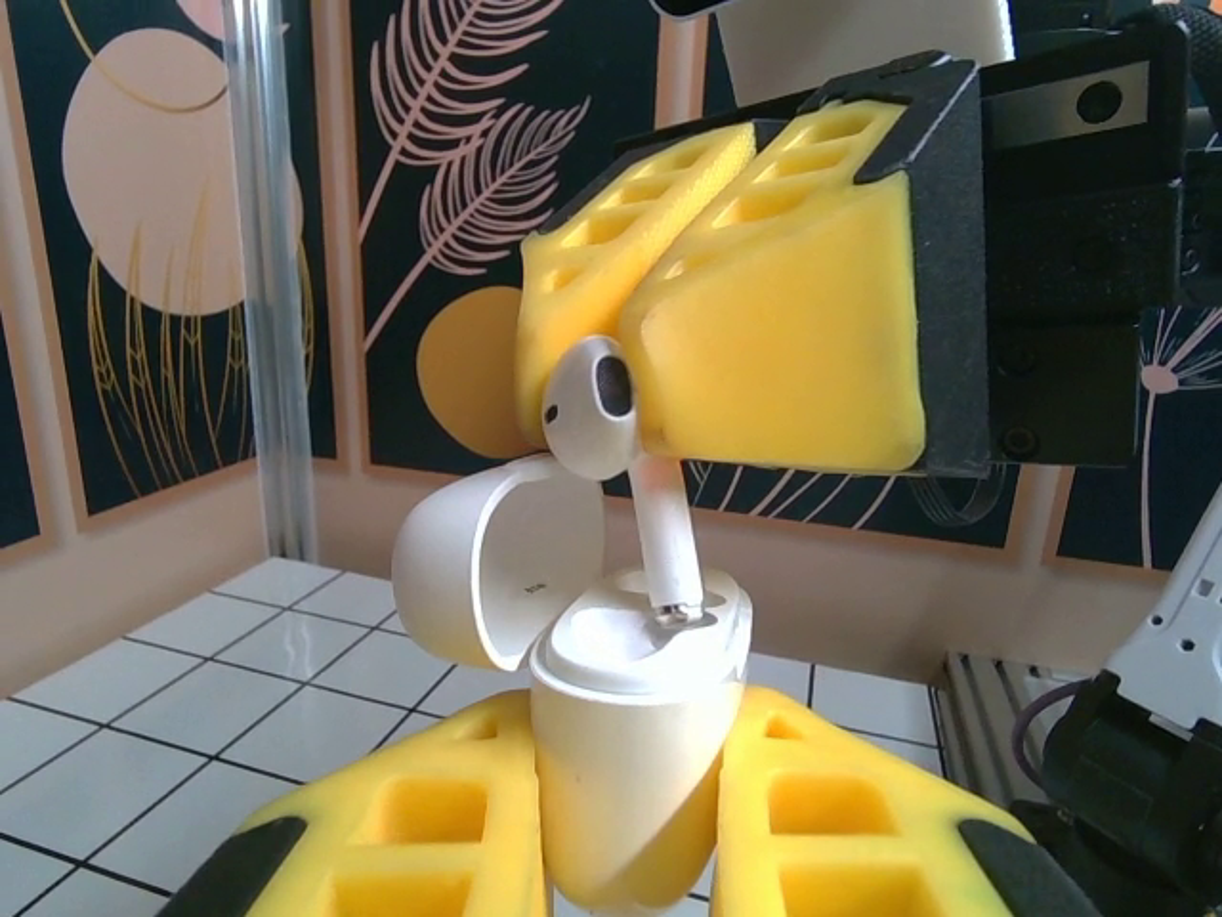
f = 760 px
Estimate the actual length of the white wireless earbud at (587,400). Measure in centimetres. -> approx. 1.5 cm
